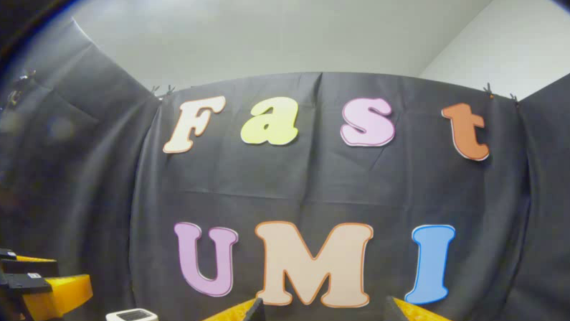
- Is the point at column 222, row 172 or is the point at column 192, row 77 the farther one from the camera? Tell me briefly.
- I'd go with the point at column 192, row 77.
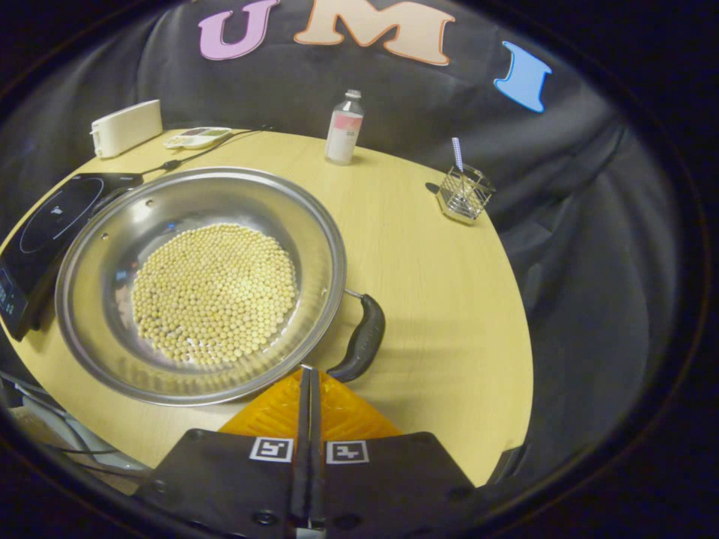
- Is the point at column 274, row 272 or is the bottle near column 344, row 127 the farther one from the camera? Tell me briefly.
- I'd go with the bottle near column 344, row 127.
